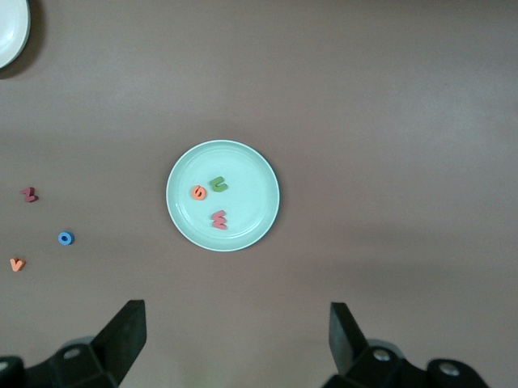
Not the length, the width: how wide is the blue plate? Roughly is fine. 198 millimeters
